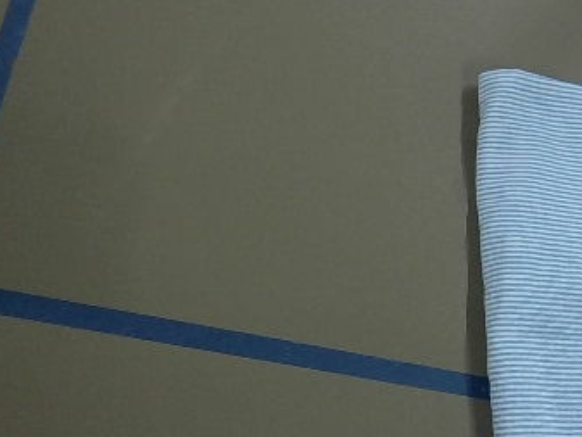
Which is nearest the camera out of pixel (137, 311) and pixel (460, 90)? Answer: pixel (137, 311)
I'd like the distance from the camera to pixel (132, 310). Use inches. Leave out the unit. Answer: 13.1
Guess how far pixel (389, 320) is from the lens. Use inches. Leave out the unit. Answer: 13.9
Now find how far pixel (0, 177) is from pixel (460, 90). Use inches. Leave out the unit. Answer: 8.5
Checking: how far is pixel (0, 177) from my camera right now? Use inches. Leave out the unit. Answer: 13.3
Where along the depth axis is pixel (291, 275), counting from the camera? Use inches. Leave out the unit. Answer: 13.8
